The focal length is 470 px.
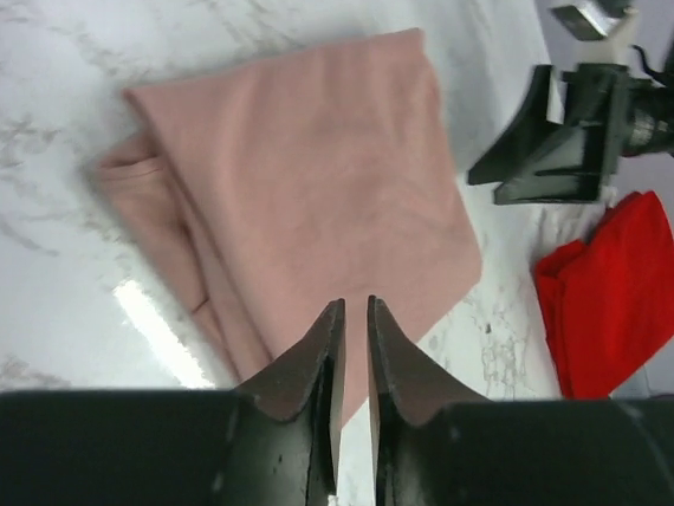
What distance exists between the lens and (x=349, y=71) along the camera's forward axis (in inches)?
11.21

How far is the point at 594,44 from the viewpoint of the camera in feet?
1.148

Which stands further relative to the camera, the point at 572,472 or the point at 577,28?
the point at 577,28

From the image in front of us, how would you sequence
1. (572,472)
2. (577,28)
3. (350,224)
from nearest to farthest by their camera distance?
(572,472)
(350,224)
(577,28)

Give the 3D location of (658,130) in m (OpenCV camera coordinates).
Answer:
(0.257, -0.098, 0.354)

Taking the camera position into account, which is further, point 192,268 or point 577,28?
point 577,28

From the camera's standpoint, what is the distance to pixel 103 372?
22.4 cm

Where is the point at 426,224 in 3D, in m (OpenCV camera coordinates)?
(0.063, -0.020, 0.326)

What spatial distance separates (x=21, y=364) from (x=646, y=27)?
74.1 cm

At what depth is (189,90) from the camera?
0.768ft

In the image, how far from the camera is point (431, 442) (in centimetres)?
4.4

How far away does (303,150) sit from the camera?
26.2 centimetres

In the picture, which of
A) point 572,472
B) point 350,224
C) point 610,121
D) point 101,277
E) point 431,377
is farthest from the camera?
point 610,121

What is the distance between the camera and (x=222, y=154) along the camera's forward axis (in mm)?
234

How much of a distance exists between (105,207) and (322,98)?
132mm

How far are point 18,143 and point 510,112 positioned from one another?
0.482m

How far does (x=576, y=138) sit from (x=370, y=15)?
187 millimetres

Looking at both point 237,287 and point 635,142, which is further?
point 635,142

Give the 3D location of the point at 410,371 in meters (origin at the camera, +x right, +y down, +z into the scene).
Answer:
(0.014, 0.023, 0.088)

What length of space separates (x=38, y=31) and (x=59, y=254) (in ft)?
0.327

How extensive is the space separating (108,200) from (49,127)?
0.039 m

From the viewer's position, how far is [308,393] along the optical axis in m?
0.077

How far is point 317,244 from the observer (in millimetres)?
265
